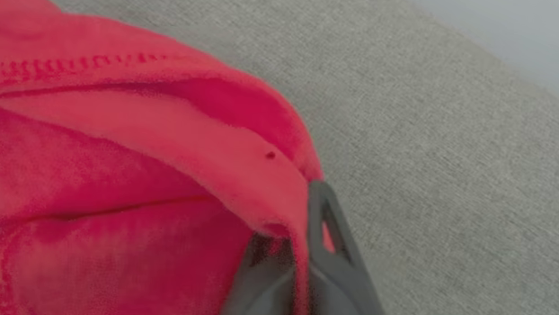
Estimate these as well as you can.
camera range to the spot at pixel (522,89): 26.8 centimetres
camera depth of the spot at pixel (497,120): 25.5 centimetres
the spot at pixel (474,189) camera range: 23.3 centimetres
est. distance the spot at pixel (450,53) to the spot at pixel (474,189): 8.9 centimetres
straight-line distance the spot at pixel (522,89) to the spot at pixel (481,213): 9.4 centimetres
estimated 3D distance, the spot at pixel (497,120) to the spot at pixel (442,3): 19.8 centimetres
